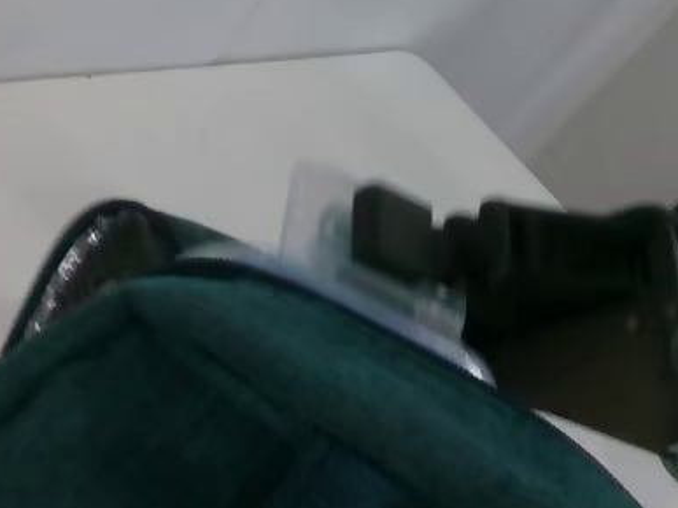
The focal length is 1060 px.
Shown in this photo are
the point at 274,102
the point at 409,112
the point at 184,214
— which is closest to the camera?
the point at 184,214

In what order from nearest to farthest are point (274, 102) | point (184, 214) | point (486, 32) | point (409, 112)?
point (184, 214)
point (274, 102)
point (409, 112)
point (486, 32)

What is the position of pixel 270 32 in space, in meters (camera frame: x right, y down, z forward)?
(-0.041, -0.134, 0.641)

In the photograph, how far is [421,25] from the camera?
2.666 ft

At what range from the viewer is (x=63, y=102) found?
1.695 ft

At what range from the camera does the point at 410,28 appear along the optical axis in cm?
80.5

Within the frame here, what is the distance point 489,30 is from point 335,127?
1.089ft

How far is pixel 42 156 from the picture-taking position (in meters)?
0.48

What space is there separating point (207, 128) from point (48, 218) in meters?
0.14

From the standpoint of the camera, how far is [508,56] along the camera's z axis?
1.07 meters

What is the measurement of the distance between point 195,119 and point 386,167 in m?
0.15

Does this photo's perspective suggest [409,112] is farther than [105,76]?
Yes

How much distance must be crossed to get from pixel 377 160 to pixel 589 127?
1024 millimetres

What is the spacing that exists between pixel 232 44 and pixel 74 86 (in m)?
0.12

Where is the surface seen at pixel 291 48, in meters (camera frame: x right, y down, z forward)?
(-0.030, -0.133, 0.684)

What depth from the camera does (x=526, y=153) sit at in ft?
5.35

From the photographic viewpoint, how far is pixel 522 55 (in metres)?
1.11

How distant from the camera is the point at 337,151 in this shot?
65.7cm

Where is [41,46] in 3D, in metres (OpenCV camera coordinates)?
(-0.135, -0.095, 0.491)

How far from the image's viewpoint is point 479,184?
0.76 m

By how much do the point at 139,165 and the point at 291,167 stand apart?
113 millimetres

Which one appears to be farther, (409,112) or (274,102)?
(409,112)
